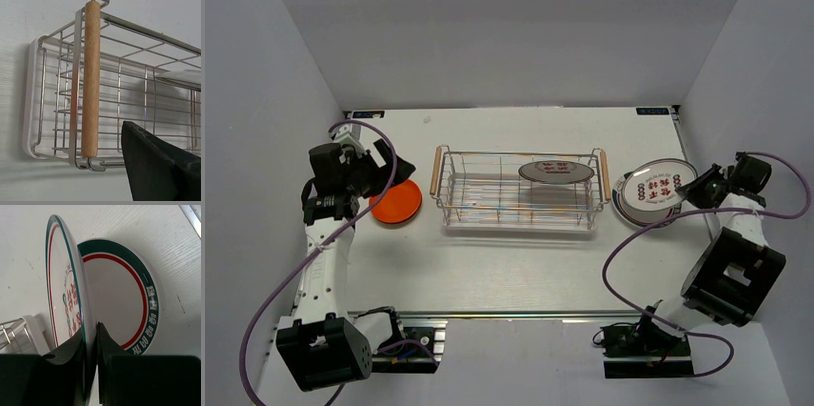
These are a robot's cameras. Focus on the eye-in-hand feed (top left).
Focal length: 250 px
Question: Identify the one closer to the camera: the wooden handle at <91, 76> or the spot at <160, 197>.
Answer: spot at <160, 197>

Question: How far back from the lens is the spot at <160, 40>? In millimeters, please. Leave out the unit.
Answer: 361

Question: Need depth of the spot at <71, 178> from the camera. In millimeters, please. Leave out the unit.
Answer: 416

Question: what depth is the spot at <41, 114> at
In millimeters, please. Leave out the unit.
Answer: 369

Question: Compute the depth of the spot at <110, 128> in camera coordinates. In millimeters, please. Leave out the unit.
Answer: 471

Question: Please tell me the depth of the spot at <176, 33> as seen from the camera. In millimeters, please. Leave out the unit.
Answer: 647

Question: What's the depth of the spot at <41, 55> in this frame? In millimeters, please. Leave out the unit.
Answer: 378

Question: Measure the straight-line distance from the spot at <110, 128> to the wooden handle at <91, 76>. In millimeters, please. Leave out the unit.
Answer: 253

